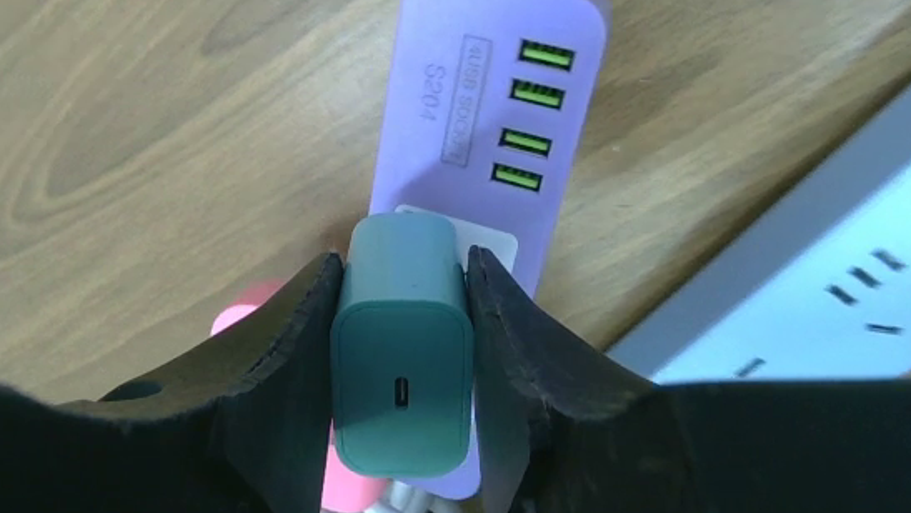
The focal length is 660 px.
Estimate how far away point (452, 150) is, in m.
0.163
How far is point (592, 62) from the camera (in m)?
0.147
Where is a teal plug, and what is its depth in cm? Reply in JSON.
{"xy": [402, 337], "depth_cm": 12.4}
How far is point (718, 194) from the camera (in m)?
0.181
